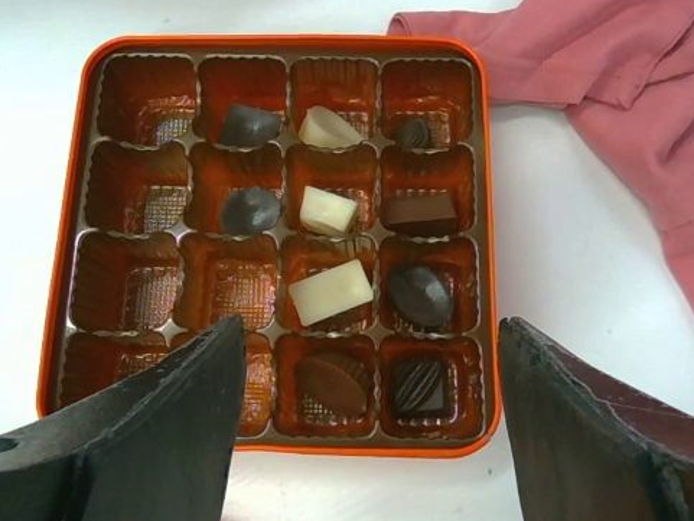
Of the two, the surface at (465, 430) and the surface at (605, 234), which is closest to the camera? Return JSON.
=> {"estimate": "surface at (465, 430)"}
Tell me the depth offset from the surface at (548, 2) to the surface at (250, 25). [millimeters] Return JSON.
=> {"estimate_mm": 55}
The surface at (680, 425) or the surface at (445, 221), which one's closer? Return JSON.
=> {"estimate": "surface at (680, 425)"}
